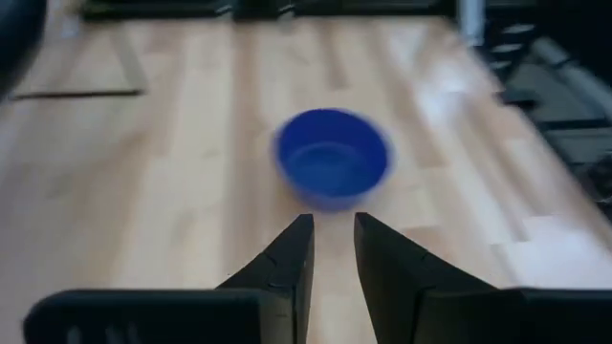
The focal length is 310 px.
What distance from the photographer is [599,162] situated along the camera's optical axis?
1.076 ft

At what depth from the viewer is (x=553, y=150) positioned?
1.261 ft

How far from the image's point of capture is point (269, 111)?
40.7 centimetres

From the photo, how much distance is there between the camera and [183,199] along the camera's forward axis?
12.63 inches

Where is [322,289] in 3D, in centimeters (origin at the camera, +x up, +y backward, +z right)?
(-10.1, -27.6, 1.3)

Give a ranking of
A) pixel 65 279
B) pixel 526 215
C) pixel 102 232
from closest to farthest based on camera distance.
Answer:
pixel 65 279, pixel 102 232, pixel 526 215

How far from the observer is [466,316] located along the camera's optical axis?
0.045 meters

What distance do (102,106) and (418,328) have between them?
0.458 m

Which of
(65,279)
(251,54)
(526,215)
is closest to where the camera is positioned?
(65,279)

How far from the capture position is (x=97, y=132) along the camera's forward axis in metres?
0.370

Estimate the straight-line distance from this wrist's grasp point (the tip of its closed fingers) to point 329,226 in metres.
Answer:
0.204

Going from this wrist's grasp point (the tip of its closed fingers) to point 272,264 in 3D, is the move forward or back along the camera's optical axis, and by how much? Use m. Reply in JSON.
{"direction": "back", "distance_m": 0.042}

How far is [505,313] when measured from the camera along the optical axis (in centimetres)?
3.8

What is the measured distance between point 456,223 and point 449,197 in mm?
32

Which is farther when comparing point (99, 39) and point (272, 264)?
point (99, 39)

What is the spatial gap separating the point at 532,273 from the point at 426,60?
349 mm

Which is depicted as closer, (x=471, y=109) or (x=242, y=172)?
(x=242, y=172)

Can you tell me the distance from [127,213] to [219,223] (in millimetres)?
92

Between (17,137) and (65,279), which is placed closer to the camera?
(65,279)

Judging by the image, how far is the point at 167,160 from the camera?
13.75 inches

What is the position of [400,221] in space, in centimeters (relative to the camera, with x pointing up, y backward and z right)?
(-4.7, -31.5, 9.3)

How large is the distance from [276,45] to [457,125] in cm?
30.6

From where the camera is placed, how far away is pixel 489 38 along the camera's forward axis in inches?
25.60

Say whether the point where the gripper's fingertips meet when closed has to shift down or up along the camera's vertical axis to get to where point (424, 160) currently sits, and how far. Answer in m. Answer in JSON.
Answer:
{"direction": "up", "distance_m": 0.037}

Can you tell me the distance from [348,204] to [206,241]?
0.143m

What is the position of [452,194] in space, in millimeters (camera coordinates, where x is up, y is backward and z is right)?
(-21, -337, 158)

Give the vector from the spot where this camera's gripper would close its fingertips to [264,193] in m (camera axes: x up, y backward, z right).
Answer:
(0.000, -0.221, -0.057)
